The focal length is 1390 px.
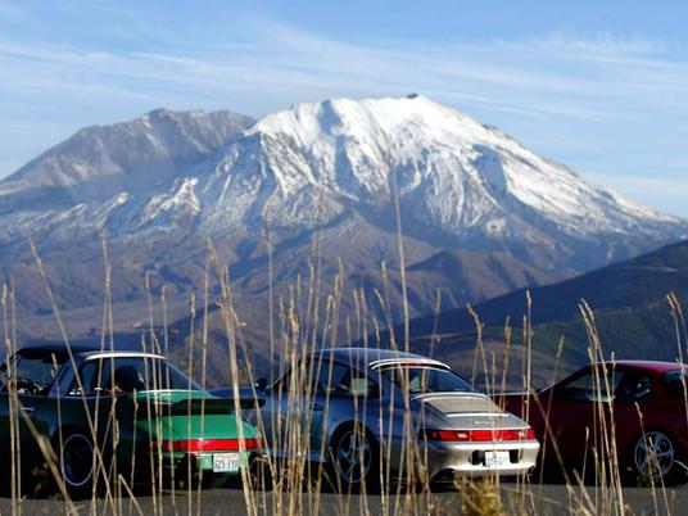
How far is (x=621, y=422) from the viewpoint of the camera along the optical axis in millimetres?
13750

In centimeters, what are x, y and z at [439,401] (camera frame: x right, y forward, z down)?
(83, 1200, 124)

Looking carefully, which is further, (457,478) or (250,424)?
(250,424)

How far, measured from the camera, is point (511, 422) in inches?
472

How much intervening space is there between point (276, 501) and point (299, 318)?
111 cm

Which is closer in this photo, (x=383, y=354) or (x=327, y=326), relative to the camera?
(x=327, y=326)

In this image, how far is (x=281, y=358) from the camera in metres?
6.46

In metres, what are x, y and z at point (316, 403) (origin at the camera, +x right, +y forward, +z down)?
(-0.25, 12.34, 1.29)

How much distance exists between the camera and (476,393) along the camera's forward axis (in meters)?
12.3

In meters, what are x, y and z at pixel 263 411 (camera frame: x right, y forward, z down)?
(-0.73, 12.59, 1.39)

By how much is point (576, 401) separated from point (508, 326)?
8975 millimetres

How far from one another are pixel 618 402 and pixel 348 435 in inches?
130

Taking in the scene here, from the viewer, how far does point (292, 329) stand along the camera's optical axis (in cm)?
582

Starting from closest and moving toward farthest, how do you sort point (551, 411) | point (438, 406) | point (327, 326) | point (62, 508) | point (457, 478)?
1. point (457, 478)
2. point (327, 326)
3. point (62, 508)
4. point (438, 406)
5. point (551, 411)

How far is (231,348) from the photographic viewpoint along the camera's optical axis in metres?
5.96

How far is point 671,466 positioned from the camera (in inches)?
525

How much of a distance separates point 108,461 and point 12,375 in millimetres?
3538

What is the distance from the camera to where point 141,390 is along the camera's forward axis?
11.4 metres

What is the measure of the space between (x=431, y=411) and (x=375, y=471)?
0.80 metres

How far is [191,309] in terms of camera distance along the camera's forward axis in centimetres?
597

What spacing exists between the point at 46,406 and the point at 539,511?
4.00m

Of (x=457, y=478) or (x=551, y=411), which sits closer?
(x=457, y=478)

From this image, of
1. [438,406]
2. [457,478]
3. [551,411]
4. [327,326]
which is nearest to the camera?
[457,478]
